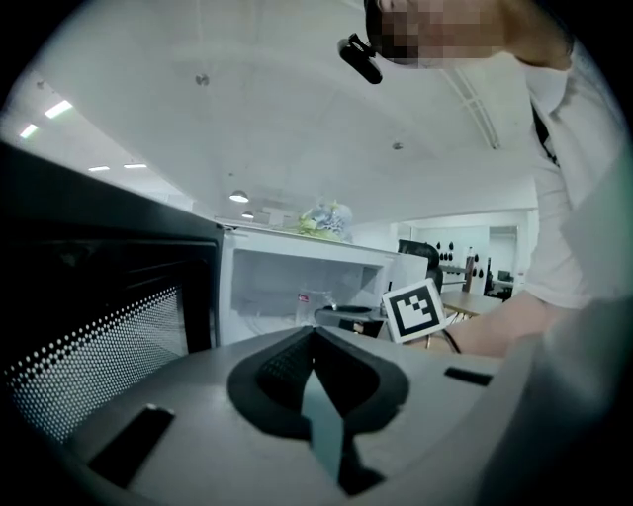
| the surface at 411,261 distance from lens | 30 cm |
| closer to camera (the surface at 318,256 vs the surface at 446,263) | the surface at 318,256 |
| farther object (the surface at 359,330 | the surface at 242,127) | the surface at 242,127 |
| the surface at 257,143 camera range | 291 cm |
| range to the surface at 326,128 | 253 cm |
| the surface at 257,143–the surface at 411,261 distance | 400 cm |
